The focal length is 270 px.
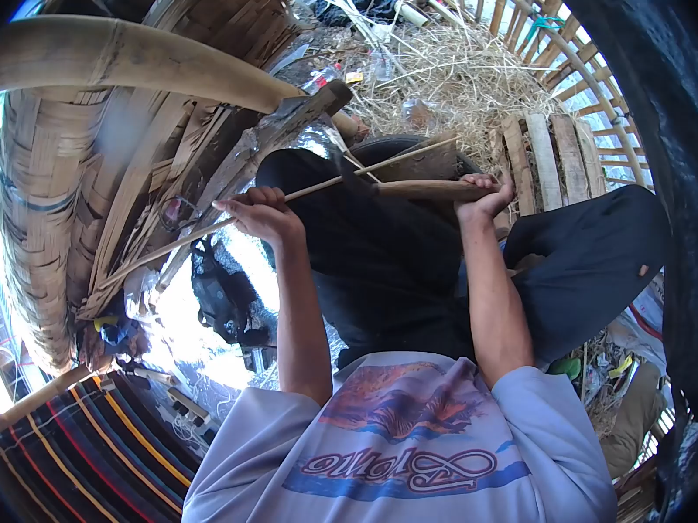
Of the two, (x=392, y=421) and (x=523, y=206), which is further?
(x=523, y=206)

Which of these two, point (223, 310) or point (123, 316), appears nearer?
point (223, 310)

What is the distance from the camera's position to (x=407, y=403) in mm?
264

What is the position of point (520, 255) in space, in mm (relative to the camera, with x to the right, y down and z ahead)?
(342, -10, 456)

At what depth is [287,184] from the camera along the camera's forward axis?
1.290 feet

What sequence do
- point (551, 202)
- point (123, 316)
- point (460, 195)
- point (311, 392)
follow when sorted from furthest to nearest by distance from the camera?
point (123, 316)
point (551, 202)
point (460, 195)
point (311, 392)

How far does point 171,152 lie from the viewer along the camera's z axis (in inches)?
17.88

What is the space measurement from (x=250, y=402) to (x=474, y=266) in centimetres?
36.5

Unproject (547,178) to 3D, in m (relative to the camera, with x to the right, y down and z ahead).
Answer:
(0.579, -0.238, 0.594)

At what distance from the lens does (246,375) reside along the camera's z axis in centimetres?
76.6

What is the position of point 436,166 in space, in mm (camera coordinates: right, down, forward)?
(208, -226, 584)

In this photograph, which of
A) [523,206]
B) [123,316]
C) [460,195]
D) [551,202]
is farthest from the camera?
[123,316]

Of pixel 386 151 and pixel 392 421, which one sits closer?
pixel 392 421

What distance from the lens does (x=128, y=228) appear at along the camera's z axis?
1.710 feet

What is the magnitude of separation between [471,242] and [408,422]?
0.913 ft

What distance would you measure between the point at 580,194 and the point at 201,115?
3.363 feet

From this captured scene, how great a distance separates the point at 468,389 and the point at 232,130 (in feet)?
2.400

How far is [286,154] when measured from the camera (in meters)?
0.407

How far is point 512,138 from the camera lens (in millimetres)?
644

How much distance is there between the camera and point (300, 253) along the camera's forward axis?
1.220 ft

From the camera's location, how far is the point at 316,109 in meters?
0.483

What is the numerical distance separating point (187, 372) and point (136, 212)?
0.636 metres

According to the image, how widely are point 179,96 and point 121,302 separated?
867 millimetres
